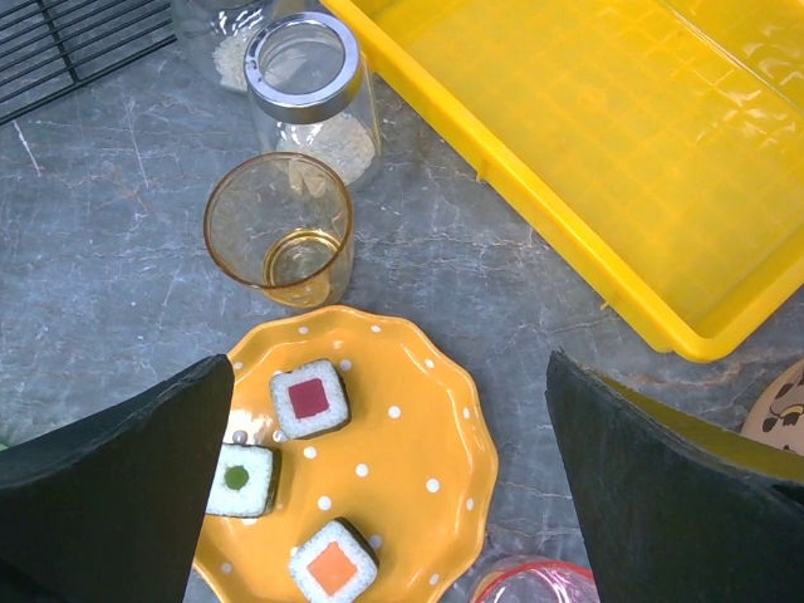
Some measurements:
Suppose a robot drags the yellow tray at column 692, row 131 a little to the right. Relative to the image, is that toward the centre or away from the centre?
away from the centre
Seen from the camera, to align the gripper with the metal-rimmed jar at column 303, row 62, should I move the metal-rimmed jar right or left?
right
